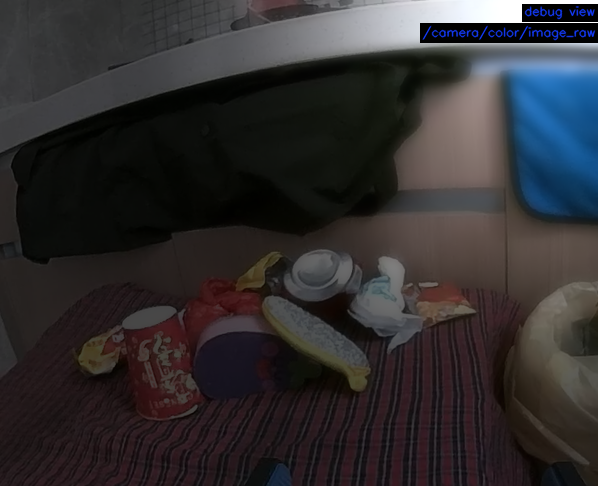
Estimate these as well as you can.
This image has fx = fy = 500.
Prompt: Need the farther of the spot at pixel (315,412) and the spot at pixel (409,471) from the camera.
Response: spot at pixel (315,412)

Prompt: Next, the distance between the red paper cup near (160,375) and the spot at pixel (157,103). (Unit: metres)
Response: 0.382

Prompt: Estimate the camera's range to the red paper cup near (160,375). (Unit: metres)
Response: 0.398

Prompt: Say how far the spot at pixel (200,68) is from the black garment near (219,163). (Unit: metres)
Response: 0.120

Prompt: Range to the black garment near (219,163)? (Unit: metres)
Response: 0.580

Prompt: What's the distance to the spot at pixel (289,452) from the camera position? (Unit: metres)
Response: 0.336

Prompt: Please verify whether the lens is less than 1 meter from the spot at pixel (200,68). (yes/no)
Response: Yes.

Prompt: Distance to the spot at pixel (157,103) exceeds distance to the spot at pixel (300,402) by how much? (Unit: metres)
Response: 0.229

